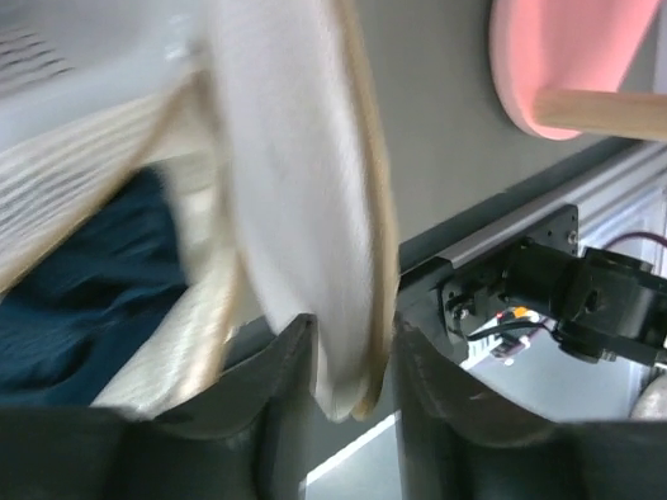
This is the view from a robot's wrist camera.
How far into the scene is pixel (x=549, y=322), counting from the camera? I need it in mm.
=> ~456 mm
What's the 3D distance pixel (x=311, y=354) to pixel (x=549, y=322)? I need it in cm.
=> ~39.2 cm
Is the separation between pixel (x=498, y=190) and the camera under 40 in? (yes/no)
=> yes
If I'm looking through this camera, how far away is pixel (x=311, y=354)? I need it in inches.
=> ~5.0 in
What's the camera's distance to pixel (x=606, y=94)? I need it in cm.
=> ~35.5 cm
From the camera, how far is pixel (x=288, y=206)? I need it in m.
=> ~0.159 m
